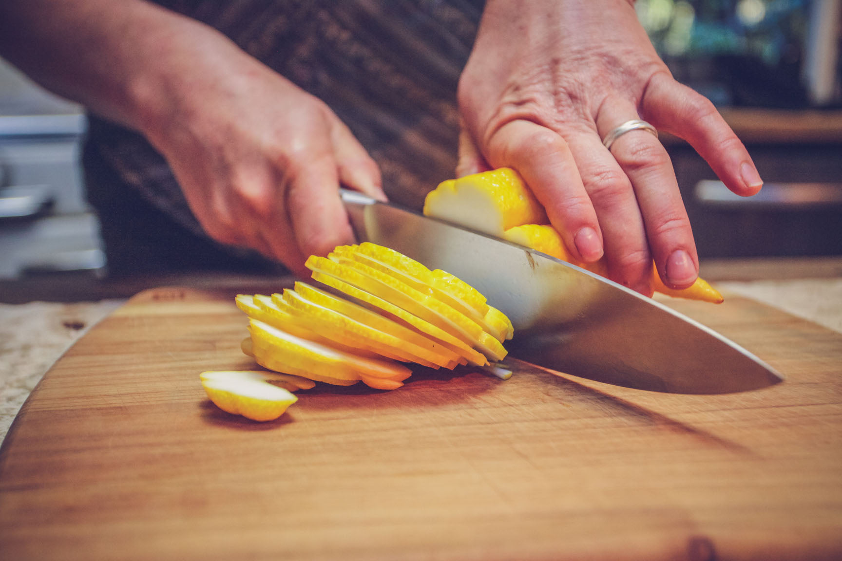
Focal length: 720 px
I'm curious how wide the chef's knife is.
Answer: 4.4 cm
Estimate the distance between the camera and the chef's knife.
Answer: 30.0 cm
